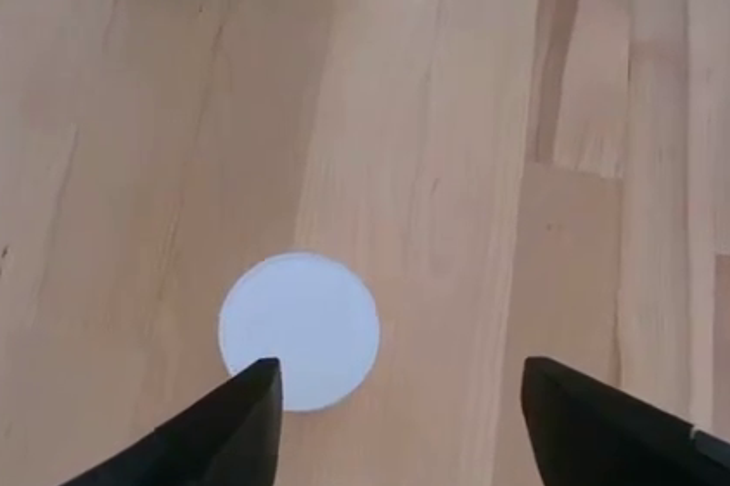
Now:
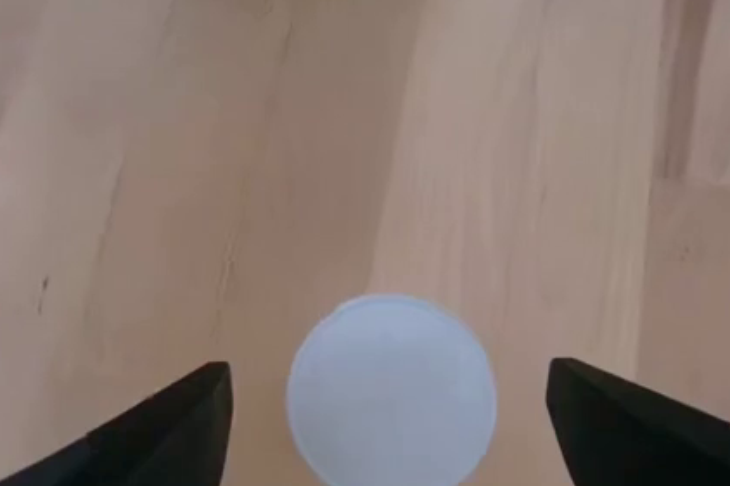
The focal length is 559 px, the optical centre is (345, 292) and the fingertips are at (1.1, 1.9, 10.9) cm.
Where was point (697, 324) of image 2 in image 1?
[557, 285]
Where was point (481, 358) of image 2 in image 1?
[369, 303]
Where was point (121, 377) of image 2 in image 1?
[75, 336]
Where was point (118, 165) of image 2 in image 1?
[67, 148]
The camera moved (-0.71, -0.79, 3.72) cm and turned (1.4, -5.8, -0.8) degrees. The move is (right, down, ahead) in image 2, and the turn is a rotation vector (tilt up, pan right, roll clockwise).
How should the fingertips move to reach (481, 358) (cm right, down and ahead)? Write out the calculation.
Same point in image 1: (369, 303)
Lens distortion: small
Without the rotation = (369, 303) rotated by (-1.4, 5.8, 0.8) degrees = (426, 318)
Shift in x = 426 - 481 = -55 px
Pixels from centre = 426 - 345 = 81 px
Depth = (focal length * move right - pixels from centre * move ahead) / shift = (559 * (-0.71) - 81 * 3.72) / (-55) = (-396.89 - 301.32) / (-55) = -698.21 / (-55) = 12.7 cm
Right of the camera = (x - centre x) * depth / focal length = (481 - 345) * 12.7 / 559 = 3.1 cm
Down from the camera = (y - centre y) * depth / focal length = (358 - 292) * 12.7 / 559 = 1.5 cm
Offset = (right, down, depth) - fingertips = (3.1, 1.5, 12.7) - (1.1, 1.9, 10.9) = (2.0, -0.4, 1.8) cm
Between the fingers? no
